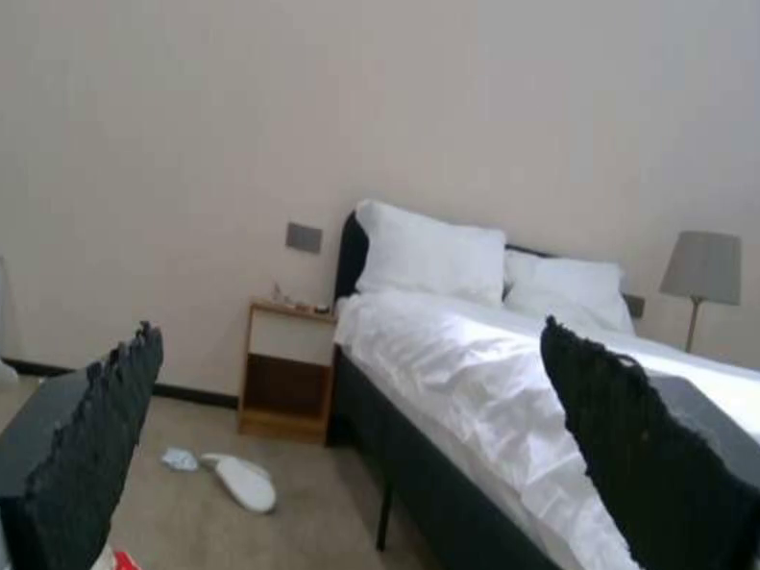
Can you estimate how wide the nightstand actually is?
Answer: 1.3 feet
How far back from the lens is the nightstand?
Answer: 6.9 feet
